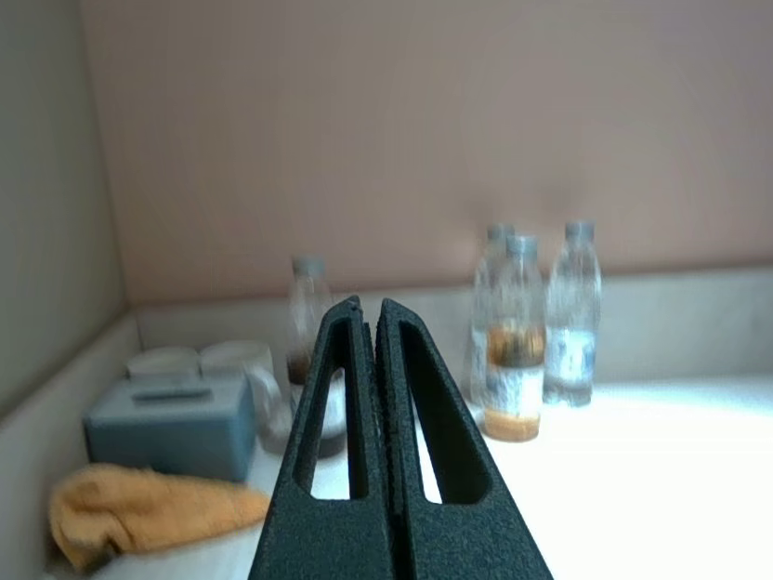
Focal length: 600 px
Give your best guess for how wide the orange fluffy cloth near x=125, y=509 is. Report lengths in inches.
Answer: 2.9 inches
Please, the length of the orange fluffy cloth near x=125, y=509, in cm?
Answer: 16.3 centimetres
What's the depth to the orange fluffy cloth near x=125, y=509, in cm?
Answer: 54.5 centimetres
